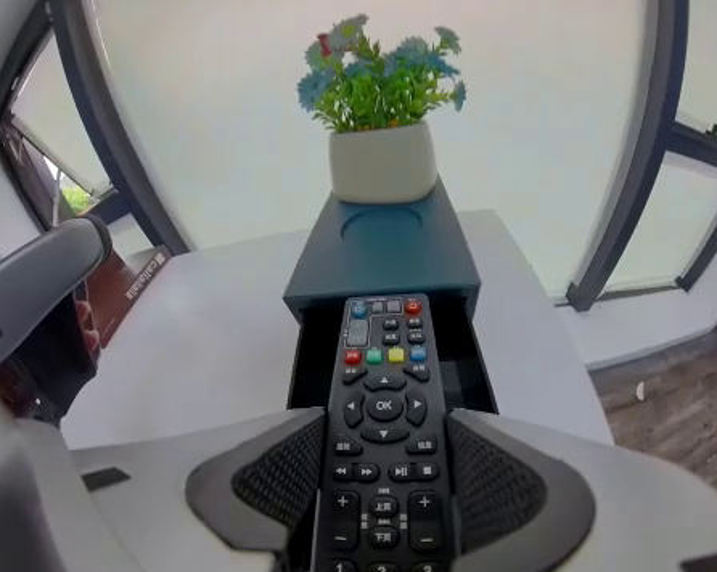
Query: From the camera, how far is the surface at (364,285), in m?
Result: 0.177
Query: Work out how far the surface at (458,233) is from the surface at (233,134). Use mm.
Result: 714
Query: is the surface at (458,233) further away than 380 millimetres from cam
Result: No
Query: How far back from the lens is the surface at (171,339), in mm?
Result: 291
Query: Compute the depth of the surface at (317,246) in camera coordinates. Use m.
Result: 0.227
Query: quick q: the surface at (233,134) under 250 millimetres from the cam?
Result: No
